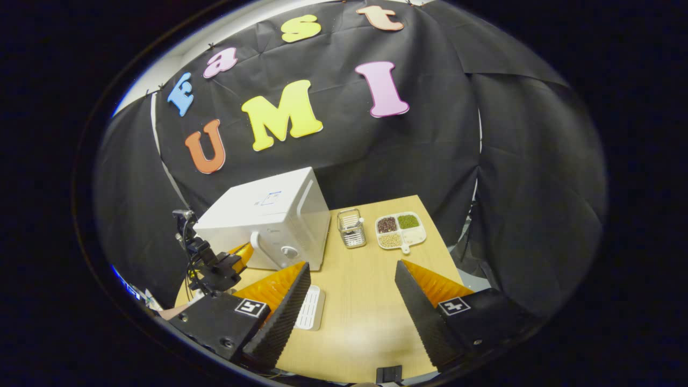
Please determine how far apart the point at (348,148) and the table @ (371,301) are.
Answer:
approximately 646 mm
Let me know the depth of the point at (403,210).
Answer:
approximately 658 mm
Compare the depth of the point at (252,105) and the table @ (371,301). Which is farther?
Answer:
the point at (252,105)
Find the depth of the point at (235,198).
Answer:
approximately 519 mm
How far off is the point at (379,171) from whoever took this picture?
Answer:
approximately 766 mm
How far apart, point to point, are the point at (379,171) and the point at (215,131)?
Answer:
approximately 888 mm
